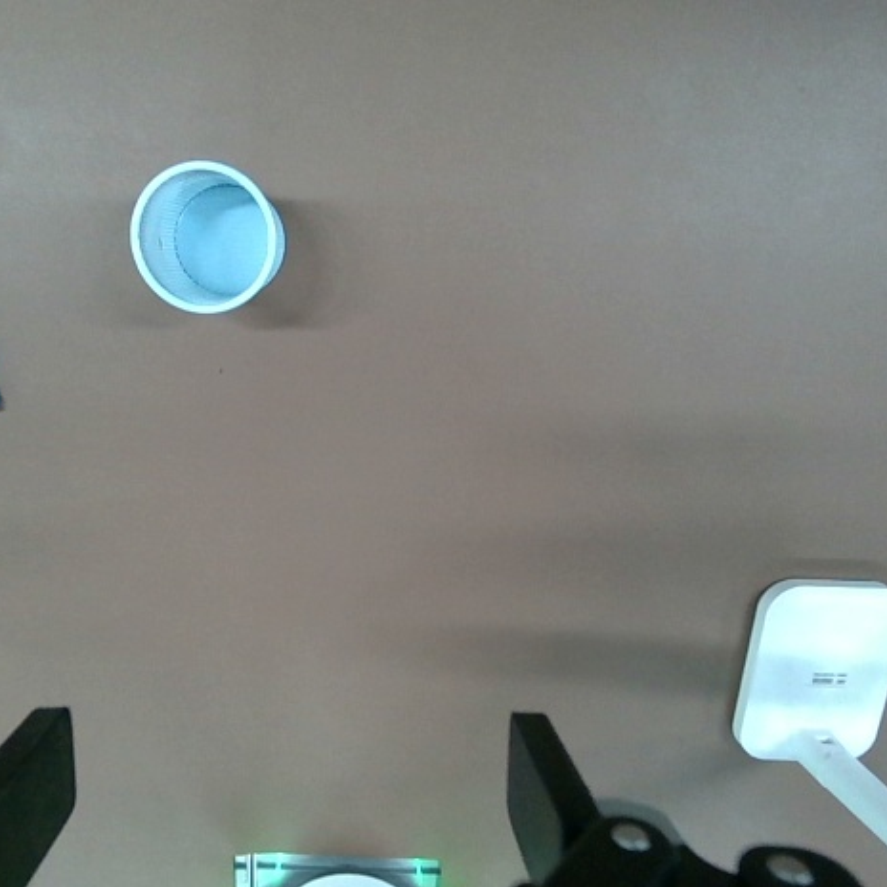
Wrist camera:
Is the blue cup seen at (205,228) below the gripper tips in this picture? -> No
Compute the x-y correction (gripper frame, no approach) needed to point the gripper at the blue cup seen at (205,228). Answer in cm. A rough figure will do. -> Left 9 cm; up 18 cm
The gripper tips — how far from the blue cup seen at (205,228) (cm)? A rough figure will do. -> Approx. 45 cm
